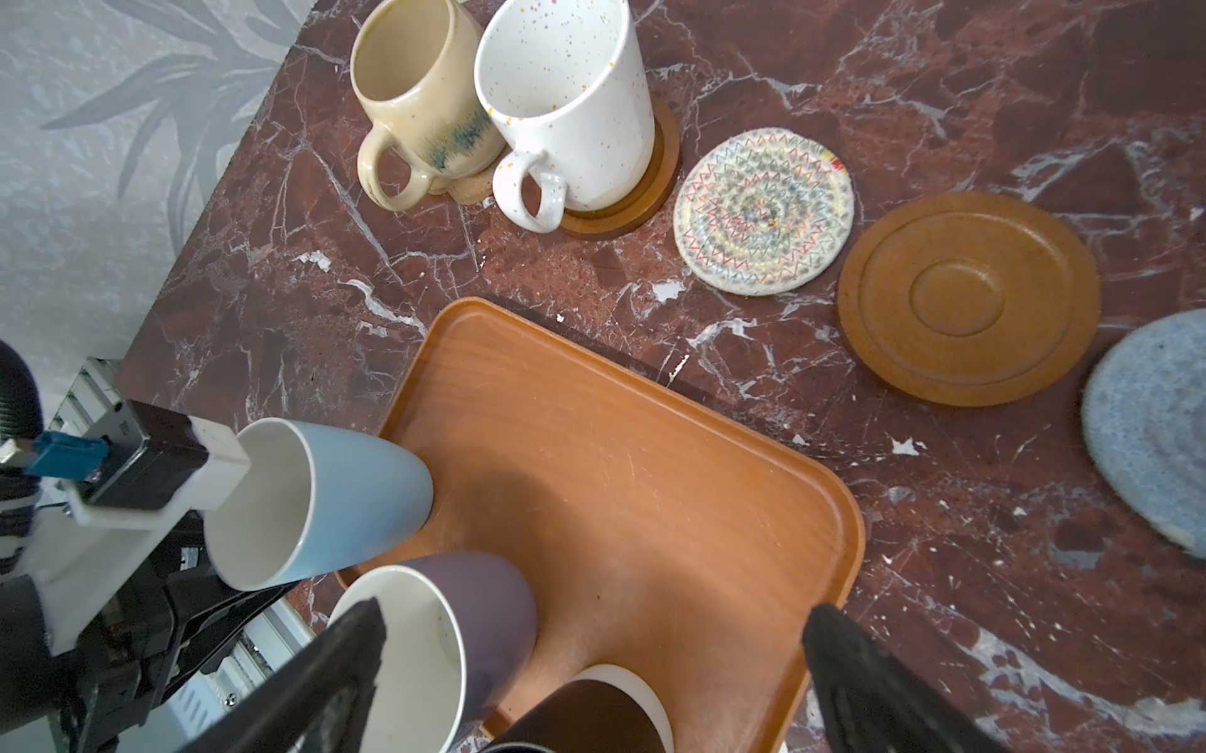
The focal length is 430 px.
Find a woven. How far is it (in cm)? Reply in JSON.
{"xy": [764, 209], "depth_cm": 26.7}
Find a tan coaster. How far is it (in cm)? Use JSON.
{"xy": [470, 189], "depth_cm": 35.2}
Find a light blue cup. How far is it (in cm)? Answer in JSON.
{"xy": [346, 496], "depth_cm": 23.4}
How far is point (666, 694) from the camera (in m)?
0.235
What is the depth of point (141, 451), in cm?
16.5
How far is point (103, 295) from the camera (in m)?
0.507
